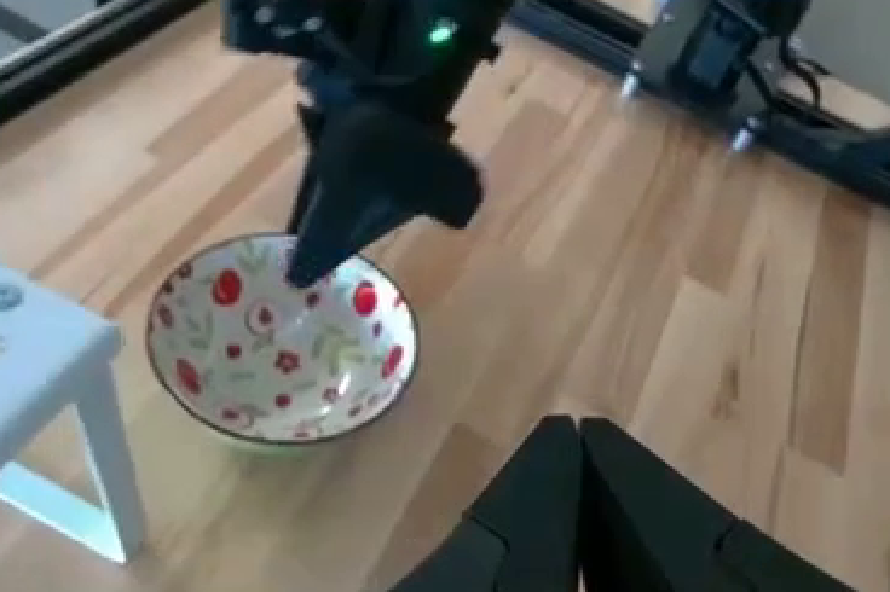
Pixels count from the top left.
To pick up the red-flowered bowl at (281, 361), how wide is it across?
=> 12.0 centimetres
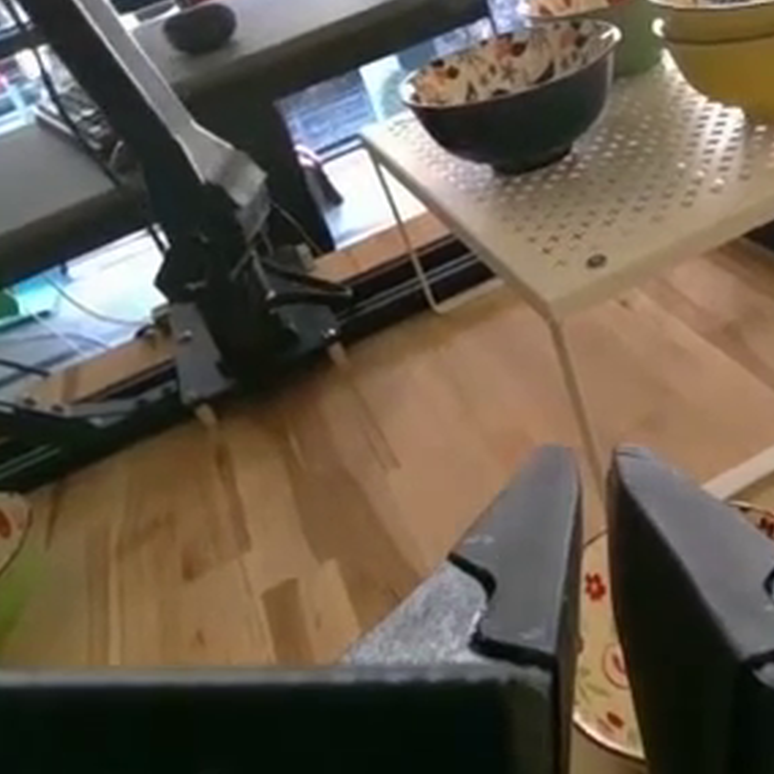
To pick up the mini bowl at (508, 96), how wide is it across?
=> 9.9 centimetres
